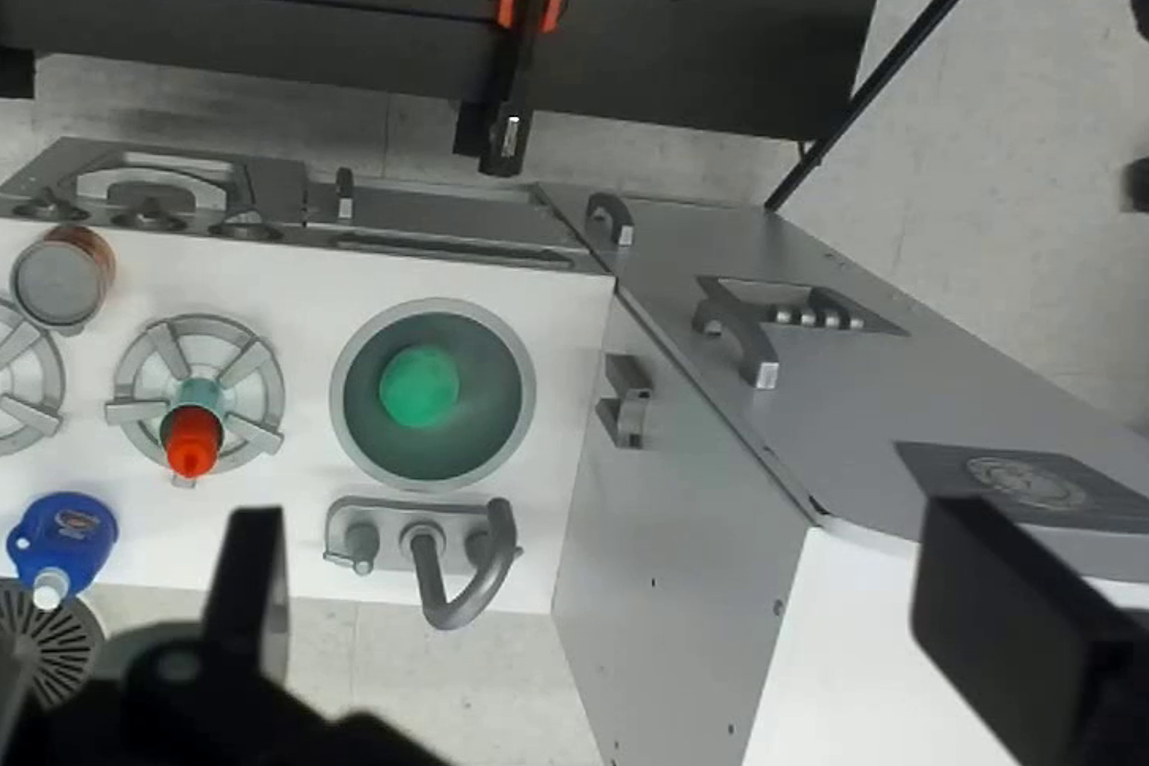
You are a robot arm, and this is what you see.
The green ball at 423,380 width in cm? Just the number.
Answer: 6.5
